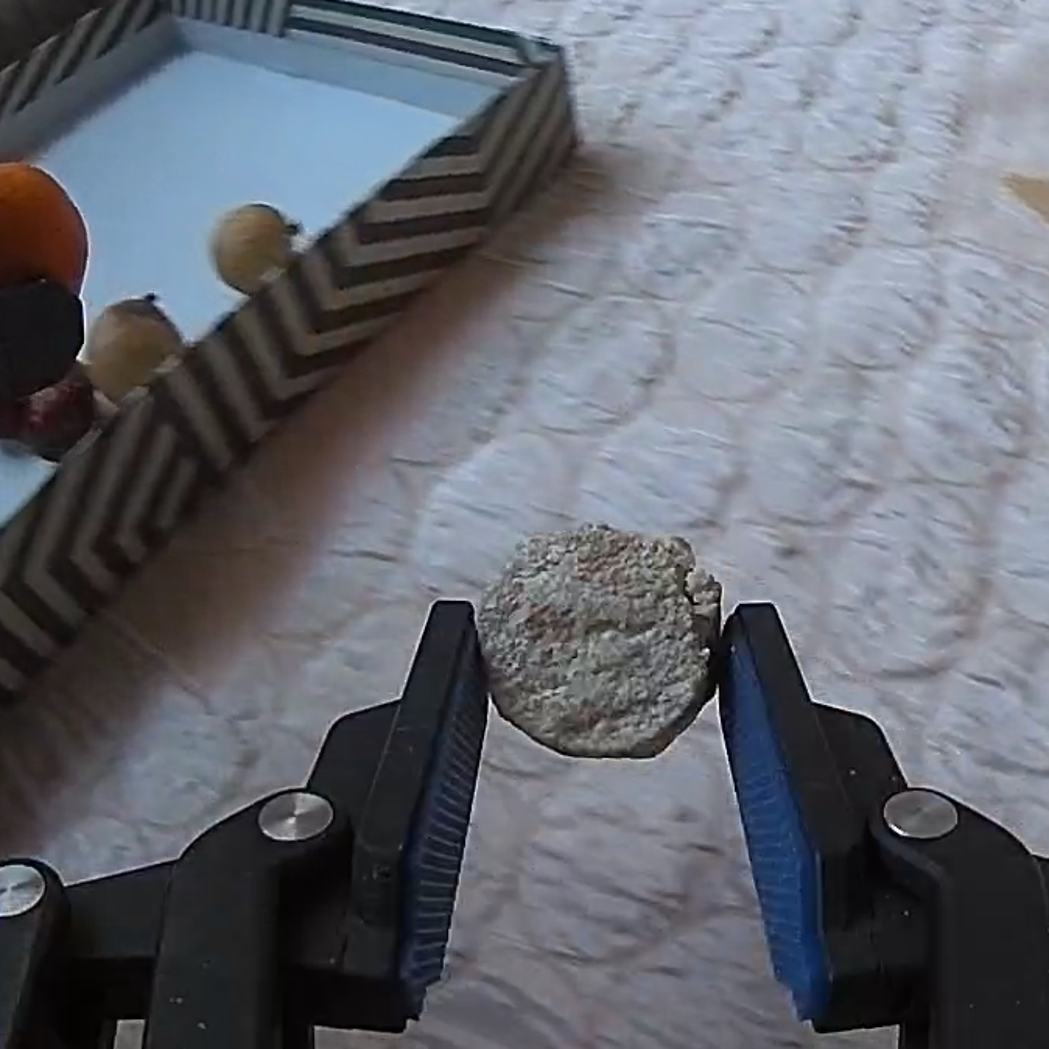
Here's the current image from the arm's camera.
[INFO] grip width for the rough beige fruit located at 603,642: 29 mm
